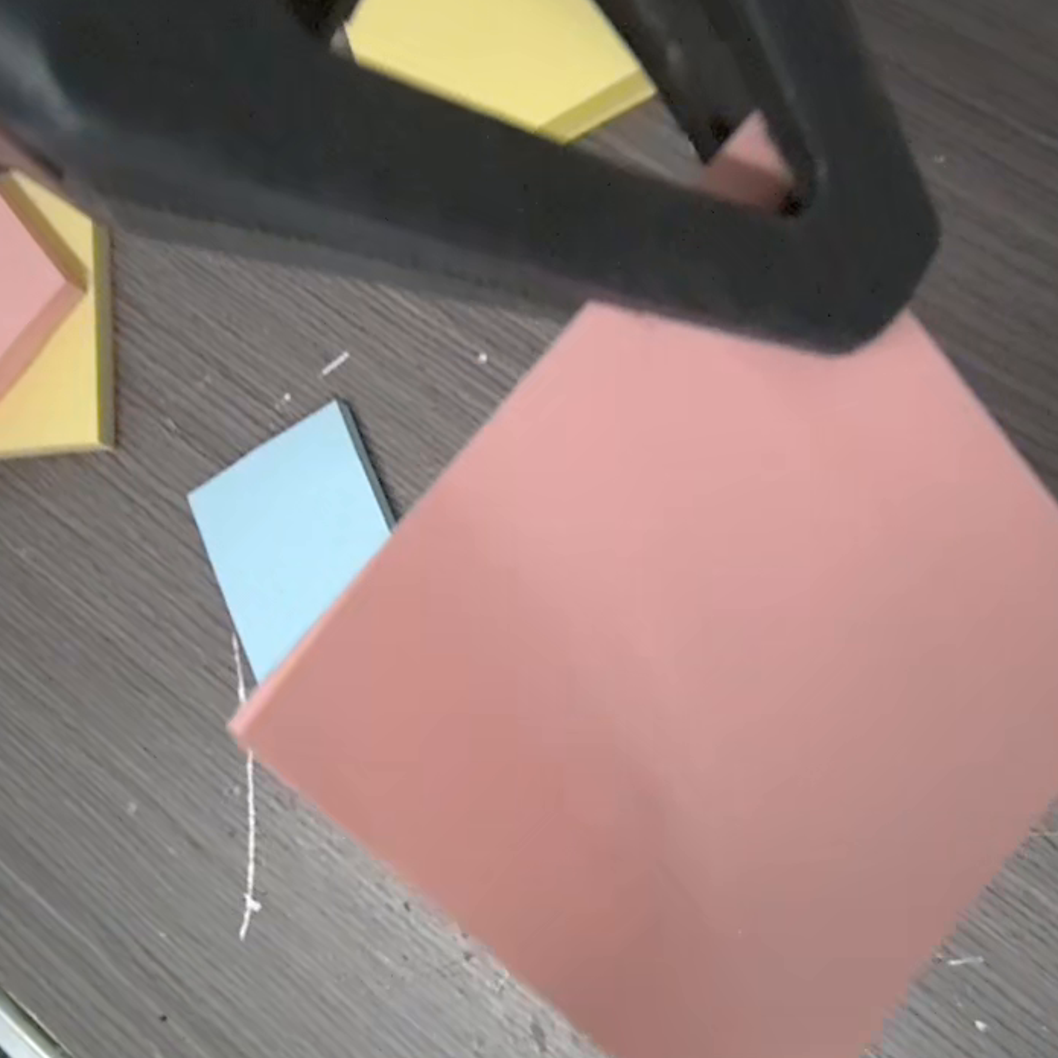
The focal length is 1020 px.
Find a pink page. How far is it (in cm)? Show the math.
Pixel: (729, 662)
Opposite edges: (499, 958), (974, 396)
Size in pixels = √((974 − 499)² + (958 − 396)²) = 736 px
Real size ≈ 7.4 cm
Distance from the camera = focal length × real size ÷ size in pixels = 1020 × 7.4 ÷ 736 = 10.3 cm
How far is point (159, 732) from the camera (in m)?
0.291
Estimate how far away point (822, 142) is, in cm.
9.5
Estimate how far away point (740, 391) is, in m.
0.101
